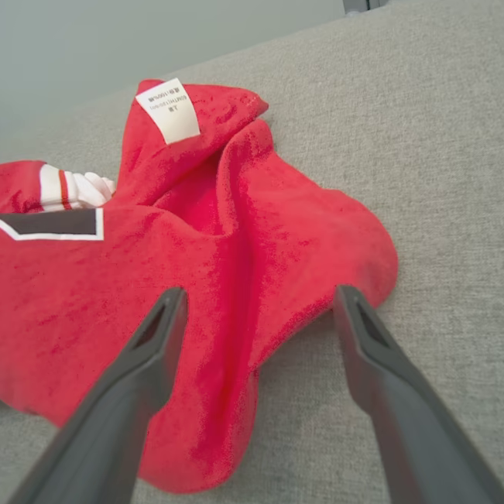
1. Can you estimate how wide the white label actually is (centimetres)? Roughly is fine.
2 centimetres
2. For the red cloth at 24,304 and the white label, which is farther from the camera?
the white label
